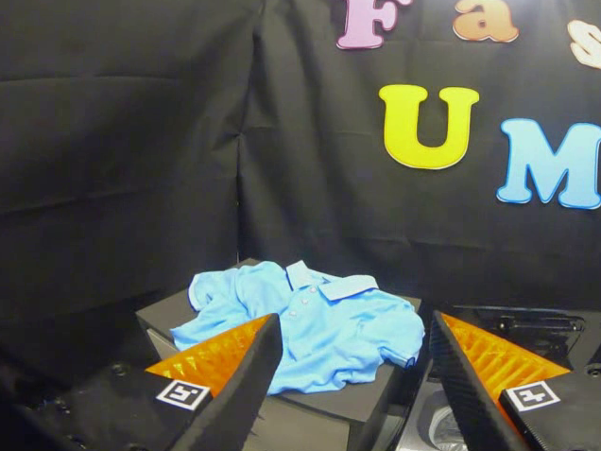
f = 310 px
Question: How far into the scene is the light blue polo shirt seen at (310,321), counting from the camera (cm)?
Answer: 41.7 cm

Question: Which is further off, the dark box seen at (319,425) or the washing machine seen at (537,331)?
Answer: the washing machine

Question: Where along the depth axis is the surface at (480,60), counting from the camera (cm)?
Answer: 74.0 cm

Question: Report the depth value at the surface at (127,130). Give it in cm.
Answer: 75.2 cm

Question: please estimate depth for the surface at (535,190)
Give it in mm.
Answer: 736 mm

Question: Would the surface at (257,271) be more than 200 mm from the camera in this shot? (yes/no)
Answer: yes

